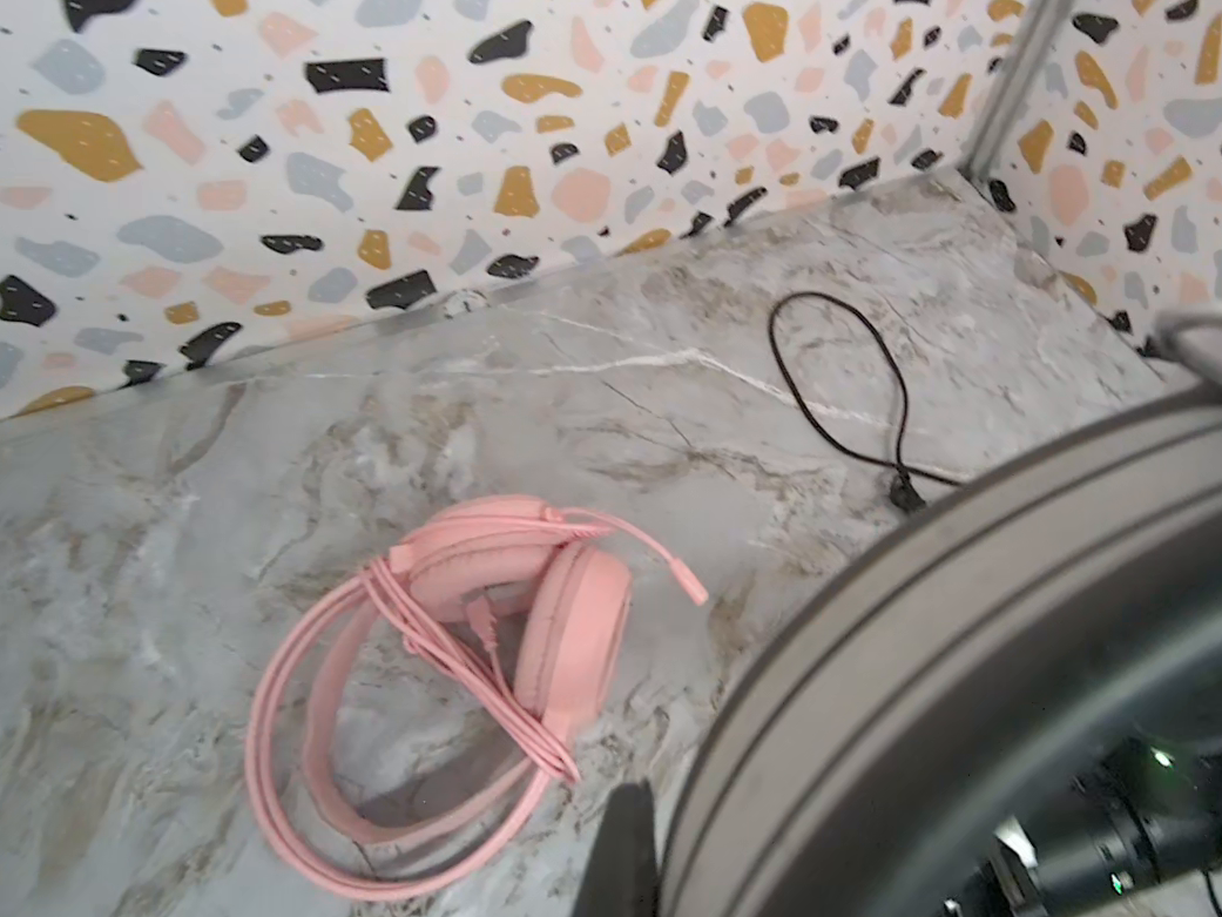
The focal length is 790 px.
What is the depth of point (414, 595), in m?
0.468
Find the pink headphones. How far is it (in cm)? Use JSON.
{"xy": [493, 543], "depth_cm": 46.4}
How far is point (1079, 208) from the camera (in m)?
0.864
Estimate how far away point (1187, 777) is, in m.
0.307
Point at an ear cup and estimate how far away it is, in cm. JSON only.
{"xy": [564, 669], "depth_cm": 43.6}
